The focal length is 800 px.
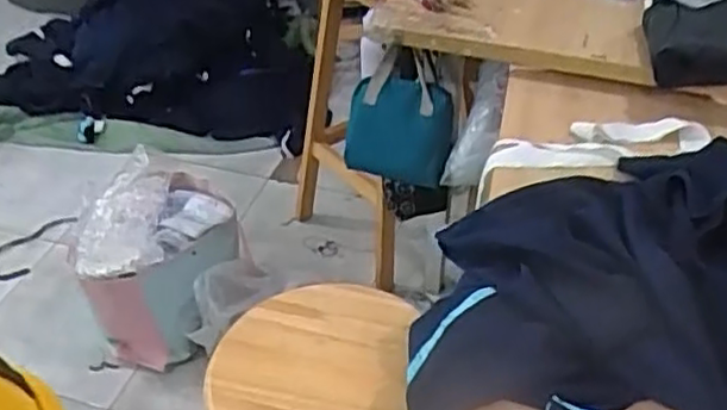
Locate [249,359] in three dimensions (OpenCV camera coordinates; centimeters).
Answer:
(-13.8, 18.7, 96.3)

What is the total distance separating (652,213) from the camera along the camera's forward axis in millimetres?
844

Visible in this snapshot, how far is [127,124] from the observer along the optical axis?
2388 mm

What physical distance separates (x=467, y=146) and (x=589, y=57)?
0.29 metres

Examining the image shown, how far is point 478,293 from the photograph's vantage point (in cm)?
79.2

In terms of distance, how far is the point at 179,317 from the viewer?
5.405 ft

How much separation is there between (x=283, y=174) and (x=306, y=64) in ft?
1.63

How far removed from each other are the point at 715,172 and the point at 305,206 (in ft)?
4.69

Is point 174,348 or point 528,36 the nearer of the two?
point 528,36

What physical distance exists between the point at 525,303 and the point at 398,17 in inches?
23.00

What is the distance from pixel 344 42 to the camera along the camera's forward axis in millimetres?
2545

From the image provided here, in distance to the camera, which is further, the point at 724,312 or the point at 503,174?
the point at 503,174

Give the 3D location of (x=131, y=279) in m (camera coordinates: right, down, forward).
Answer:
(-0.472, 0.152, 1.634)

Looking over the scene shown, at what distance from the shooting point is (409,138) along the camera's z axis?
1.42 m

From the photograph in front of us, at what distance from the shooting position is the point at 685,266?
2.437 ft

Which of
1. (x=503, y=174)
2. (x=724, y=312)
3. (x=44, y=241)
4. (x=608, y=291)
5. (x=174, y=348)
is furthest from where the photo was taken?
(x=44, y=241)

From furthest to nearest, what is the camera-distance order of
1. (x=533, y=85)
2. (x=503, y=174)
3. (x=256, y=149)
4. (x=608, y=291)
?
(x=256, y=149)
(x=533, y=85)
(x=503, y=174)
(x=608, y=291)

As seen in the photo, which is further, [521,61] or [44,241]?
[44,241]

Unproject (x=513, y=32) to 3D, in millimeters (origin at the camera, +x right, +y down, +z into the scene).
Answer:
(232, -265, 1233)

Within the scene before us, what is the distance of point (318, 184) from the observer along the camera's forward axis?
6.833 ft

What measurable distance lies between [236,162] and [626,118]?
147.4 centimetres

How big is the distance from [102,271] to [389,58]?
711mm

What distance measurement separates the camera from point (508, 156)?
1016 millimetres
